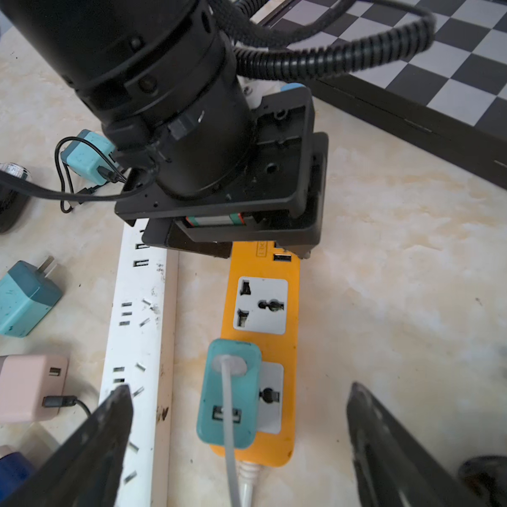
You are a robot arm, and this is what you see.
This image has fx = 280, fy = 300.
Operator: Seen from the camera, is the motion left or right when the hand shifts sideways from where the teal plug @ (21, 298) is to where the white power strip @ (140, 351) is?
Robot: right
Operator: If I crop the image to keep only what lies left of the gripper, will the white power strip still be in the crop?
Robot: yes
